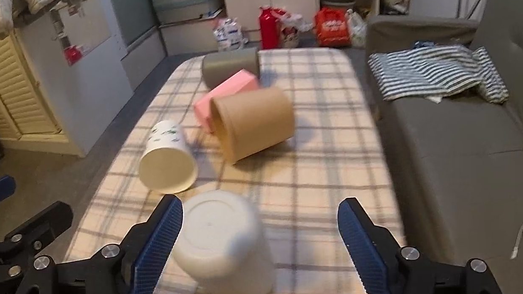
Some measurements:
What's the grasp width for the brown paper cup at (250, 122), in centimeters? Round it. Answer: approximately 7 cm
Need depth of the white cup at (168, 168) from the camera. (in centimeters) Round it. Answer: approximately 29 cm
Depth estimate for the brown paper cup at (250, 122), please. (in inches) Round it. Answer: approximately 12 in
